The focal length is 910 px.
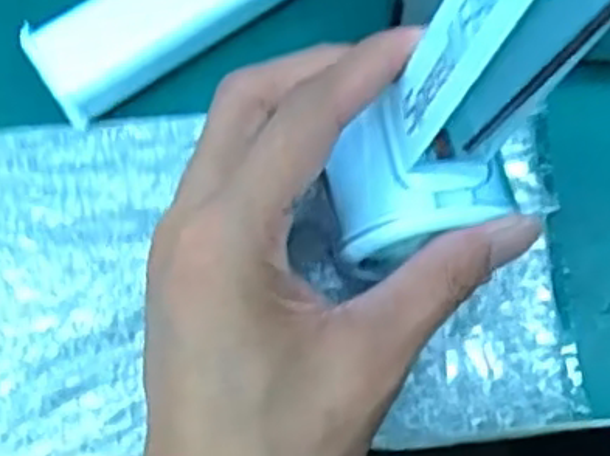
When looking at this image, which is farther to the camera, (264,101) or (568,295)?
(568,295)

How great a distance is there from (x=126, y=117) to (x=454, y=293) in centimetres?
14.5

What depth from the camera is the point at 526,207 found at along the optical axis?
319 mm

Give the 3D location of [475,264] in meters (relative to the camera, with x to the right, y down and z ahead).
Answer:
(0.049, 0.010, 0.261)

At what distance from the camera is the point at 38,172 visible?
32.6 cm

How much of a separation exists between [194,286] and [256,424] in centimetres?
3.9

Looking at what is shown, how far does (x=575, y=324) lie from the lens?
0.310m

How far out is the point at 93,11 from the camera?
0.319m

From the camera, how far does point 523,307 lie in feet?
1.019

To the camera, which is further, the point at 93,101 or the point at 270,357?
the point at 93,101

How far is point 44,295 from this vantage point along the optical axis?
12.25 inches

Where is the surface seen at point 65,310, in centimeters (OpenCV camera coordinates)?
(-8.1, 2.8, 31.0)

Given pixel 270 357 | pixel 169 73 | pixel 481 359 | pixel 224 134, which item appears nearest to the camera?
pixel 270 357

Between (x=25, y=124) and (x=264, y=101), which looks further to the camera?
(x=25, y=124)

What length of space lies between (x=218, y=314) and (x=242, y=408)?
25mm

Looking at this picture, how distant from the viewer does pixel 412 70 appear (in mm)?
261

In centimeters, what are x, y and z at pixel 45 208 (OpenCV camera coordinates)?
(-9.2, -0.7, 32.2)

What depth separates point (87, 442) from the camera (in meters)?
0.300

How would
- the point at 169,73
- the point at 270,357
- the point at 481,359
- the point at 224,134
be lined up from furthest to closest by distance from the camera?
the point at 169,73 → the point at 481,359 → the point at 224,134 → the point at 270,357

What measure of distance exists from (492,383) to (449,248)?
0.067 m

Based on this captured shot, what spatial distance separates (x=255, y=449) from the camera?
23.9 cm

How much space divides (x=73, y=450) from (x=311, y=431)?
99 millimetres

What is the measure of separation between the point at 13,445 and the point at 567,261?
0.642ft
